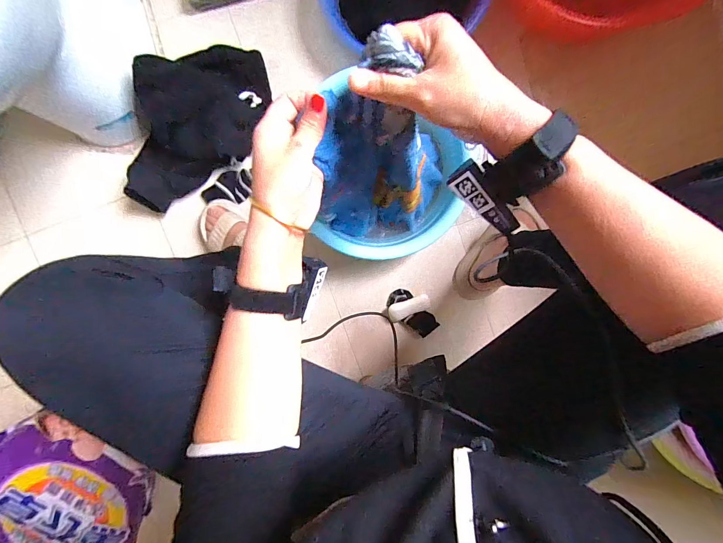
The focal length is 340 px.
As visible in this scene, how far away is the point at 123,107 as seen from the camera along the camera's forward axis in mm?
608

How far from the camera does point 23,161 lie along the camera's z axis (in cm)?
68.1

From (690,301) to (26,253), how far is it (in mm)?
1054

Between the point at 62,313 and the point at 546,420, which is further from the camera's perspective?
the point at 546,420

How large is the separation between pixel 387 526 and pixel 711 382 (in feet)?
0.708

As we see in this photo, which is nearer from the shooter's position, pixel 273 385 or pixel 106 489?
pixel 273 385

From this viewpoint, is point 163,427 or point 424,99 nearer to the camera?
point 424,99

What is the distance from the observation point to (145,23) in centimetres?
65.4

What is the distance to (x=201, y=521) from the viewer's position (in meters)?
0.240

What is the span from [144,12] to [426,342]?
0.848m

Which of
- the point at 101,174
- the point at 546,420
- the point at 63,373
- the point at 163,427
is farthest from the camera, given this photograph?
the point at 101,174

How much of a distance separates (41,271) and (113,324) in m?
0.066

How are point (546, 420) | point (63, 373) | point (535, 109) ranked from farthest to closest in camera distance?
point (546, 420) → point (63, 373) → point (535, 109)

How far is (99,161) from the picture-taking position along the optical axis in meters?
0.686

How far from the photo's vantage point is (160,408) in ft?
0.995

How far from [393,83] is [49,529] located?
77.0 cm

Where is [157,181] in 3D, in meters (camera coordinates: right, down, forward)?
(-0.397, -0.175, 0.663)

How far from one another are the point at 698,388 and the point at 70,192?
98.5 centimetres

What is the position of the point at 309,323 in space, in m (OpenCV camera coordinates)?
(-0.108, 0.108, 0.704)

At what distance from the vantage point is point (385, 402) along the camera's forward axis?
419mm

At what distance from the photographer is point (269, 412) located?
11.97 inches

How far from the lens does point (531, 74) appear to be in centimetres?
64.3

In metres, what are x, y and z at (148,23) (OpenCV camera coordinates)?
(-0.412, -0.480, 0.659)
